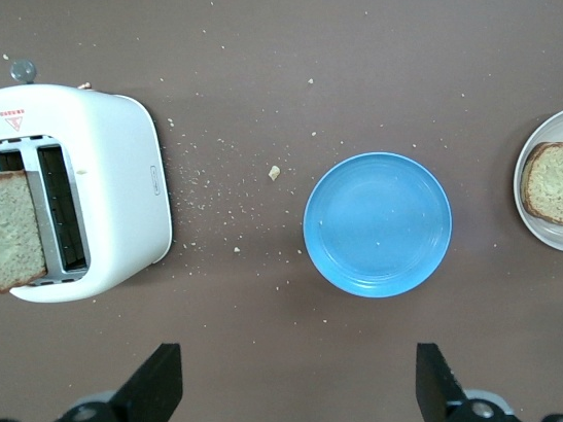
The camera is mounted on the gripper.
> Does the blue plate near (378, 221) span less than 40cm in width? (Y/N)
Y.
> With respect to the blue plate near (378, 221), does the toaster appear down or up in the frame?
up
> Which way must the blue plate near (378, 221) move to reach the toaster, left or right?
left
